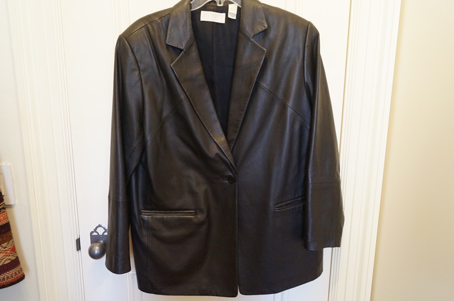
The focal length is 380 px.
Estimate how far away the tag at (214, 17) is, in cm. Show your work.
Endpoints: (200, 15), (225, 18)
Physical span ~ 6.3 cm
Apparent span = sqrt((225 - 200)**2 + (18 - 15)**2) = 25 px
Distance = focal length * physical span / apparent span = 380 * 6.3 / 25 = 95.8 cm
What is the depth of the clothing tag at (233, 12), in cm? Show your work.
Endpoints: (233, 3), (232, 19)
Physical span ~ 3.9 cm
Apparent span = sqrt((233 - 232)**2 + (19 - 3)**2) = 16 px
Distance = focal length * physical span / apparent span = 380 * 3.9 / 16 = 92.6 cm
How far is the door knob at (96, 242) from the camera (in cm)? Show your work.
Endpoints: (100, 224), (96, 259)
Physical span ~ 10.3 cm
Apparent span = sqrt((100 - 96)**2 + (259 - 224)**2) = 35 px
Distance = focal length * physical span / apparent span = 380 * 10.3 / 35 = 111.8 cm
